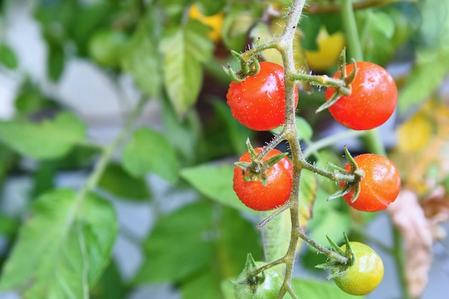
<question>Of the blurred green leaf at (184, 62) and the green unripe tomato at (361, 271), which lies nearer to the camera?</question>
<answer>the green unripe tomato</answer>
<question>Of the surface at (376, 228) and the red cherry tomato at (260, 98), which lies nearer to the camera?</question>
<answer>the red cherry tomato at (260, 98)</answer>
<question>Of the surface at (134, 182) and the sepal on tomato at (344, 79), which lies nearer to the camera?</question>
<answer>the sepal on tomato at (344, 79)</answer>
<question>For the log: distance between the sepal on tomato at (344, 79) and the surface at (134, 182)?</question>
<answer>0.342 meters</answer>
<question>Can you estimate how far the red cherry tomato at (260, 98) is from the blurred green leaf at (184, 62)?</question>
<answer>0.160 meters</answer>
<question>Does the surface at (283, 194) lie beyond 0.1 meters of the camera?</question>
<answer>yes</answer>
